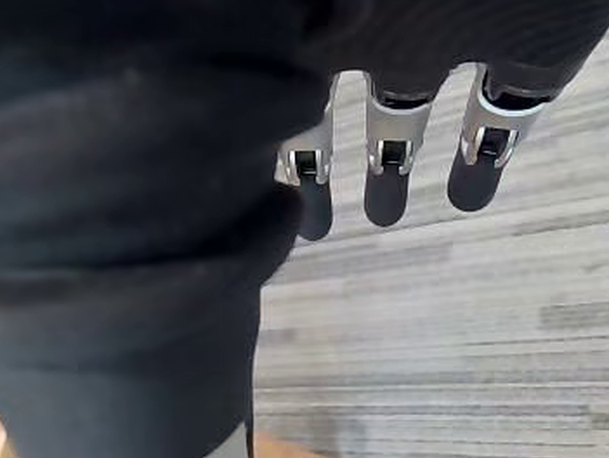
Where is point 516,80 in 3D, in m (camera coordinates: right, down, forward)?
(0.039, -0.028, 0.097)

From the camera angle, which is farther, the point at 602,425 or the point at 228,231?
the point at 602,425

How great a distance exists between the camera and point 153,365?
0.06 metres

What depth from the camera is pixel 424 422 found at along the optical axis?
0.59m

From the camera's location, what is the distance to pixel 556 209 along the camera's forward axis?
62.6cm

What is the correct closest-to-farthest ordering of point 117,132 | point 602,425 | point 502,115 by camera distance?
point 117,132
point 502,115
point 602,425

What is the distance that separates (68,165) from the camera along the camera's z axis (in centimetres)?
5.1

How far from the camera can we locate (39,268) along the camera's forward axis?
0.191 feet

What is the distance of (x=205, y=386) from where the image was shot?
67mm

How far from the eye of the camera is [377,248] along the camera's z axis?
2.355ft

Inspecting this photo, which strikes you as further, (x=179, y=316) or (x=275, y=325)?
(x=275, y=325)

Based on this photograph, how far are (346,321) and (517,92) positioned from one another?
60.3 cm

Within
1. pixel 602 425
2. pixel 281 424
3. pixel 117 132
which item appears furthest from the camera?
pixel 281 424

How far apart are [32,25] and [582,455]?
612 mm

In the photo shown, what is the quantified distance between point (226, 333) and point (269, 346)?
0.68 meters

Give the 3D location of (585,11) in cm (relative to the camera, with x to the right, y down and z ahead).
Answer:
(3.9, -3.0, 7.3)

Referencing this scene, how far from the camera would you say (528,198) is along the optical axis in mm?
647

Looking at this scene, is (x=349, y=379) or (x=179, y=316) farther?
(x=349, y=379)

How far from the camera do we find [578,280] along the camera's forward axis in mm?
580

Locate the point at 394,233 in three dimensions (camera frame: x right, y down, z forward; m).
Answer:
(0.125, 0.006, 0.714)

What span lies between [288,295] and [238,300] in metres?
0.69

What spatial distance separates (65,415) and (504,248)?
63.4 cm

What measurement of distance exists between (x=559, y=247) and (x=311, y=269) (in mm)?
325
